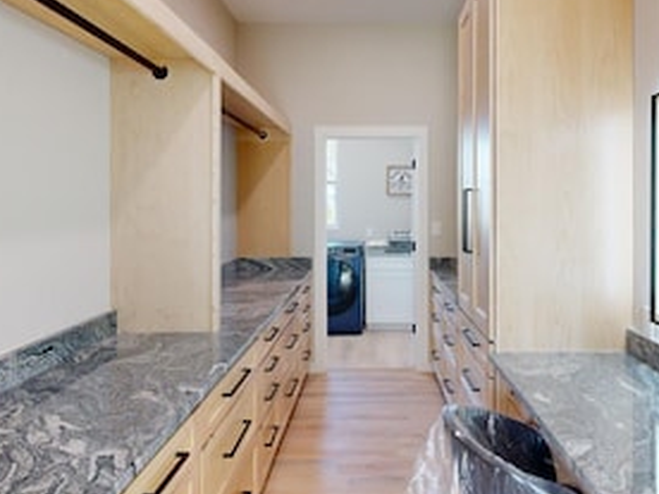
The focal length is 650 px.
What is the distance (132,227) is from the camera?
2.76 metres

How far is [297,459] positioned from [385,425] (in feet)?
2.40

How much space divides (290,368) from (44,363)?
2.11 metres

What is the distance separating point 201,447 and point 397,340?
191 inches

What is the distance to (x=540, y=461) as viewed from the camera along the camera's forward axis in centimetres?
194

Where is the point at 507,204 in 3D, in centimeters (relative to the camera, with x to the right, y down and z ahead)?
(74, -18, 260)

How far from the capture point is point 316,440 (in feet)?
13.0

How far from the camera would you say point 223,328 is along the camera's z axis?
9.50 ft

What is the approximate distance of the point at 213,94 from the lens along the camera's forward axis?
2713 millimetres

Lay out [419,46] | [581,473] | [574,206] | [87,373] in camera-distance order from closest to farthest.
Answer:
[581,473] < [87,373] < [574,206] < [419,46]

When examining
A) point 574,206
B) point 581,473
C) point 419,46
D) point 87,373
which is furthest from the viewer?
point 419,46

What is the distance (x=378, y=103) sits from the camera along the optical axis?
5246 mm

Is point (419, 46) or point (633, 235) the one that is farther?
point (419, 46)

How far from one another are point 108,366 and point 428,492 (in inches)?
45.3

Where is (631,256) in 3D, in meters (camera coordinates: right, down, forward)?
(1.24, 0.04, 2.55)

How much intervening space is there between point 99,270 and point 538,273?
1.77 metres

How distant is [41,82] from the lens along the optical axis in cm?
219

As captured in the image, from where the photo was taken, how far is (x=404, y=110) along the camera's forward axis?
17.2ft

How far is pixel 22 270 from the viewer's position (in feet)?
6.98

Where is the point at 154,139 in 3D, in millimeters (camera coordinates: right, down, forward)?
(-712, -452, 2720)

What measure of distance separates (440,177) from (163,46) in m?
3.24

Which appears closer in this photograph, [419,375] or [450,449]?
[450,449]

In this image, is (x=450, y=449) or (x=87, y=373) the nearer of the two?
(x=450, y=449)
